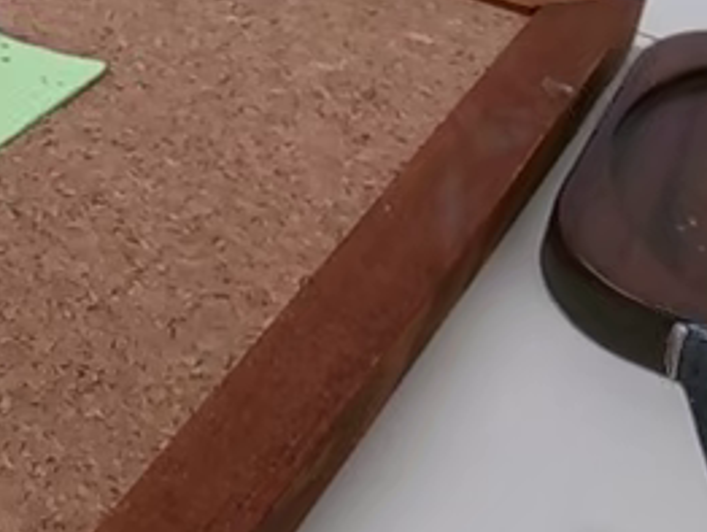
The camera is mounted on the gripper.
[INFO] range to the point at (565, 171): 0.21 metres.
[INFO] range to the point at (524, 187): 0.20 metres.
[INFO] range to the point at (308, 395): 0.16 metres.
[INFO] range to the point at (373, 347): 0.16 metres.
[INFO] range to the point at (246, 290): 0.18 metres.
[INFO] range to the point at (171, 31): 0.23 metres.
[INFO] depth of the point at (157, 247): 0.18 metres.
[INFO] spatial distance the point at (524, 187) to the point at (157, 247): 0.07 metres.
